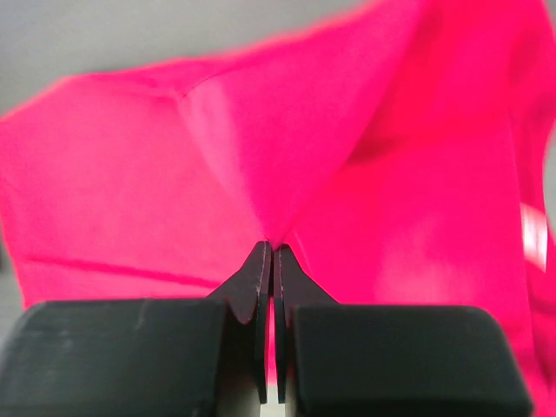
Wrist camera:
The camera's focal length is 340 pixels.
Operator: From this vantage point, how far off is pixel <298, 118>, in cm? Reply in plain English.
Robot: Pixel <298, 118> appears at a camera distance of 25.1 centimeters.
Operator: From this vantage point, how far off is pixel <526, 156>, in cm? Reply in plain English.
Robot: Pixel <526, 156> appears at a camera distance of 21.1 centimeters.
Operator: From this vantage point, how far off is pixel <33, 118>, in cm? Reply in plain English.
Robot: Pixel <33, 118> appears at a camera distance of 41.5 centimeters.
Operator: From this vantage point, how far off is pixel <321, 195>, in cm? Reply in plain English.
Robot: Pixel <321, 195> appears at a camera distance of 27.0 centimeters.
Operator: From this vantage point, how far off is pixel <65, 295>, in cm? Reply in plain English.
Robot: Pixel <65, 295> appears at a camera distance of 45.7 centimeters.
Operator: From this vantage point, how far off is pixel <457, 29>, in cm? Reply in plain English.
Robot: Pixel <457, 29> appears at a camera distance of 21.3 centimeters.
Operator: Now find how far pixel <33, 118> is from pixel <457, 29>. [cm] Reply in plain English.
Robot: In the real scene, pixel <457, 29> and pixel <33, 118> are separated by 46.3 centimeters, point to point.
